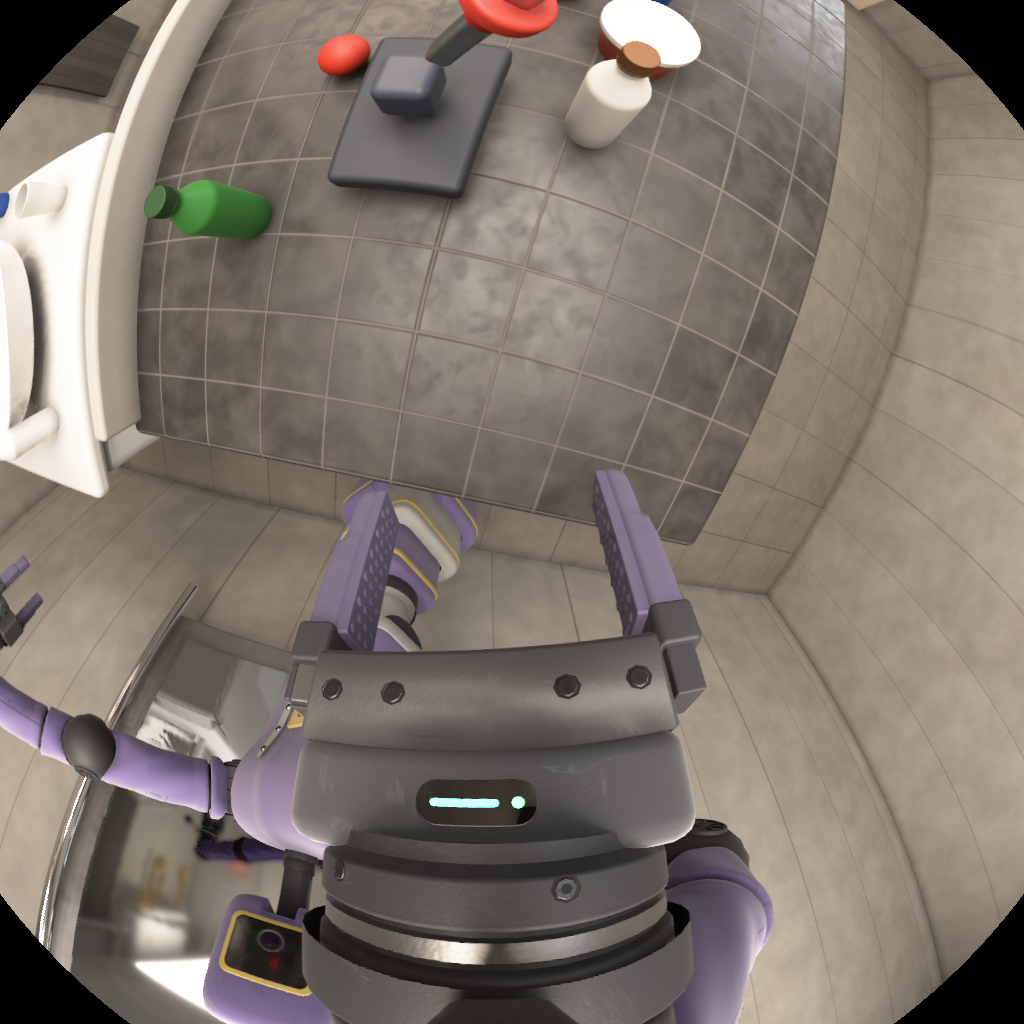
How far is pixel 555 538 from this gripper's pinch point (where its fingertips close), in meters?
1.417

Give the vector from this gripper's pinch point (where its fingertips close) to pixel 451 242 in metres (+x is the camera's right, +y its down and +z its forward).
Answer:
(-0.053, -0.261, 0.182)

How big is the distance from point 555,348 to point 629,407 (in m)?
0.109

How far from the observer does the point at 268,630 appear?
0.917m

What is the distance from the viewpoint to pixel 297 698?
0.228ft

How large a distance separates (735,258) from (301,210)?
0.476 meters

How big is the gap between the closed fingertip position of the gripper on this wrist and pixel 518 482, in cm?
33.0

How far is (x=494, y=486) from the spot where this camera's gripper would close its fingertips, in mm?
330

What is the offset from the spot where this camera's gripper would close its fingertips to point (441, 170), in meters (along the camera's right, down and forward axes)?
(-0.053, -0.288, 0.104)

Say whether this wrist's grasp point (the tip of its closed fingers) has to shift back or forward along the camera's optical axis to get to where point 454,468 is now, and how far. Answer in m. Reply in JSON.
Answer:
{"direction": "forward", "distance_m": 0.314}

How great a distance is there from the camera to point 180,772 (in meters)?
0.273

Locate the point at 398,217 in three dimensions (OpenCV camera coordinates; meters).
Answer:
(-0.113, -0.292, 0.292)

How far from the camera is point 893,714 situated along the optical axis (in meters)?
0.857

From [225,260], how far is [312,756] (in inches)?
19.49

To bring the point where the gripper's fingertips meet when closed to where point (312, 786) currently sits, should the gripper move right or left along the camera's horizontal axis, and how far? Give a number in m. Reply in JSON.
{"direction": "left", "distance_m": 0.027}

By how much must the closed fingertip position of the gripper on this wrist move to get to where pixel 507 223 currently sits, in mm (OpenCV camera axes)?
(3, -279, 175)

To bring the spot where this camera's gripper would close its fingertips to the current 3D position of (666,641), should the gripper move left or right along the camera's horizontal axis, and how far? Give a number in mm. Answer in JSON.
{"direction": "right", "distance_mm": 40}

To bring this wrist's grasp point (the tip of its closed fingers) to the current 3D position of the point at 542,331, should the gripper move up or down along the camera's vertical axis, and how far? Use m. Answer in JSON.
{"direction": "up", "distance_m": 0.181}

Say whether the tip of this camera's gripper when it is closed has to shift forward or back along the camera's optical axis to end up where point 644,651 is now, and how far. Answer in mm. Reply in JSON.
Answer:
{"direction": "back", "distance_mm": 65}

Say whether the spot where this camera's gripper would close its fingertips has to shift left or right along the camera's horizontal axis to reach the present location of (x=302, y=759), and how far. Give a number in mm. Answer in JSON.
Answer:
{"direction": "left", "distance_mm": 31}
